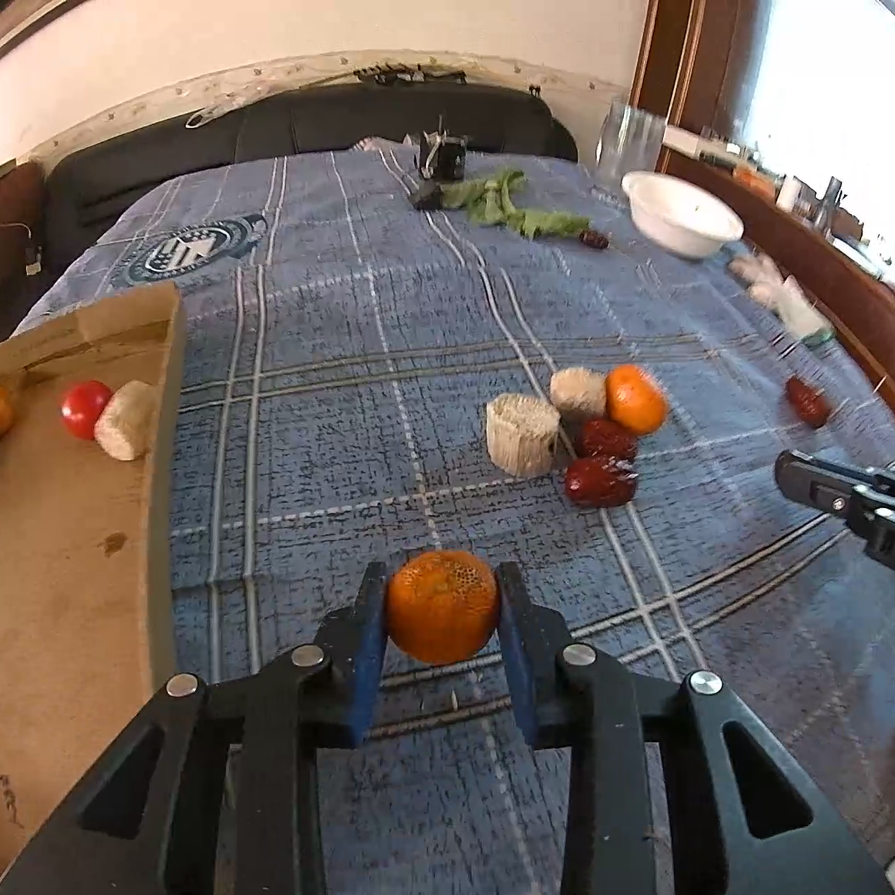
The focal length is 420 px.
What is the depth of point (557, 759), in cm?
10.9
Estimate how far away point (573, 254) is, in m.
0.320
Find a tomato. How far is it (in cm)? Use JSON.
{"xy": [83, 405], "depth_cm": 14.6}
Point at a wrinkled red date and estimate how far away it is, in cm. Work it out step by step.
Pixel: (591, 480)
Edges: (601, 456), (601, 507)
Size in the image = 507 - 456 = 51 px
True size ~ 2.1 cm
Distance from the camera = focal length * true size / size in the image = 420 * 2.1 / 51 = 17.3 cm
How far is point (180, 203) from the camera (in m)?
0.380
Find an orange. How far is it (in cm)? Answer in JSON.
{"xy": [443, 597], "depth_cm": 10.5}
